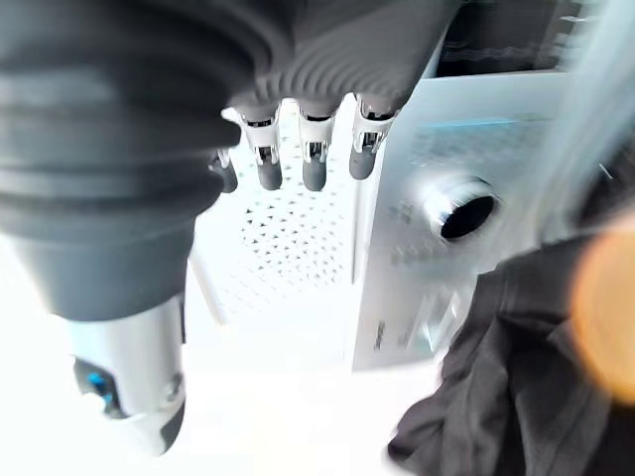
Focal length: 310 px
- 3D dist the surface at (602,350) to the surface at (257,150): 21.0 cm.
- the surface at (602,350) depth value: 16.7 cm.
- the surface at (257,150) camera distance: 15.2 cm.
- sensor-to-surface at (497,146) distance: 22.1 cm.
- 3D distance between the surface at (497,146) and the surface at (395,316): 19.3 cm.
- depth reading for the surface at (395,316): 34.4 cm.
